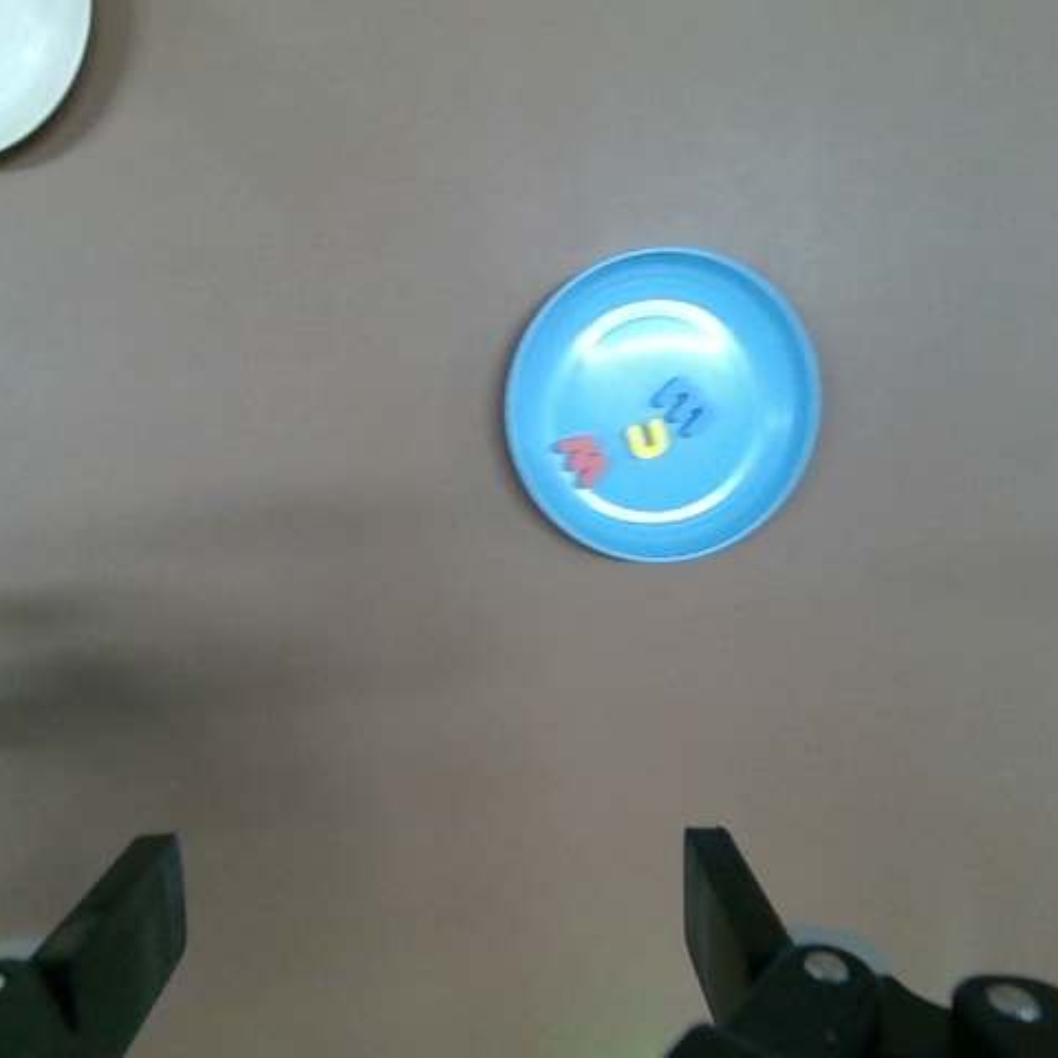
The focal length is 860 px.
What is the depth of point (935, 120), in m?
0.532
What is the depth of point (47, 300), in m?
0.547
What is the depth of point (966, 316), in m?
0.554
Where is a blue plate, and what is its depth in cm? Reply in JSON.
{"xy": [666, 380], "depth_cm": 55.5}
